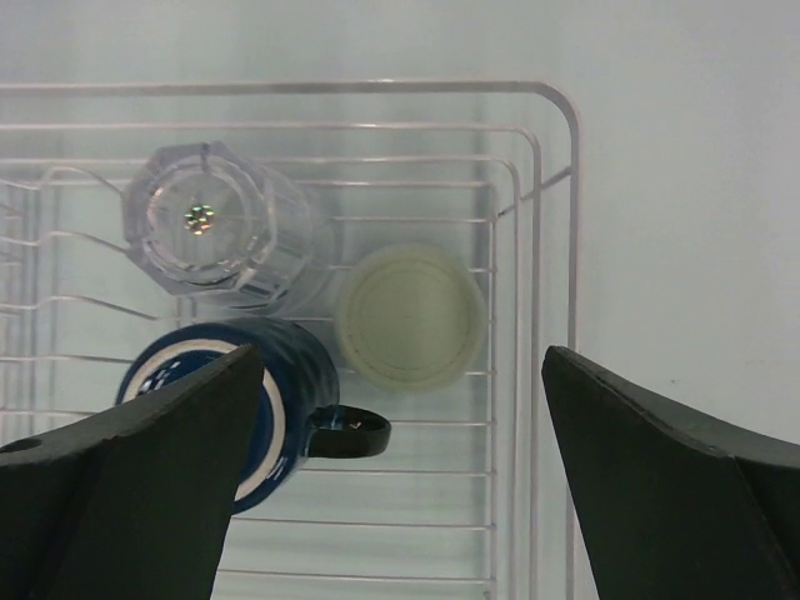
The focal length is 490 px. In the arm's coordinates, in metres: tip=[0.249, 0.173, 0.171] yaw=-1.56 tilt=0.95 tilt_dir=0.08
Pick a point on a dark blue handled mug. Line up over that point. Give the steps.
Dark blue handled mug: pixel (304, 421)
Spot straight below the gripper: (410, 353)
Offset right in the image ≈ -0.049 m
Offset up in the image ≈ -0.031 m
Image right, in the arm's axes = (cos(yaw), sin(yaw)) = (cos(-1.56), sin(-1.56)) = (0.011, -1.000)
Image up, in the arm's axes = (-sin(yaw), cos(yaw)) = (1.000, 0.011)
Move = offset right × image right + offset up × image up = -0.049 × (0.011, -1.000) + (-0.031) × (1.000, 0.011) = (-0.032, 0.049) m
New position = tip + move = (0.249, 0.173) + (-0.032, 0.049) = (0.217, 0.222) m
Length of the move = √((-0.032)² + 0.049²) = 0.059 m
Lined up already (within 0.02 m)? 0.059 ≥ 0.02, so no
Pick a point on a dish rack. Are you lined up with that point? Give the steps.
Dish rack: pixel (406, 161)
Spot straight below the gripper: (410, 353)
Offset right in the image ≈ -0.012 m
Offset up in the image ≈ 0.114 m
Image right, in the arm's axes = (cos(yaw), sin(yaw)) = (cos(-1.56), sin(-1.56)) = (0.011, -1.000)
Image up, in the arm's axes = (-sin(yaw), cos(yaw)) = (1.000, 0.011)
Move = offset right × image right + offset up × image up = -0.012 × (0.011, -1.000) + 0.114 × (1.000, 0.011) = (0.114, 0.013) m
New position = tip + move = (0.249, 0.173) + (0.114, 0.013) = (0.363, 0.186) m
Length of the move = √(0.114² + 0.013²) = 0.115 m
Lined up (within 0.02 m)? 0.115 ≥ 0.02, so no
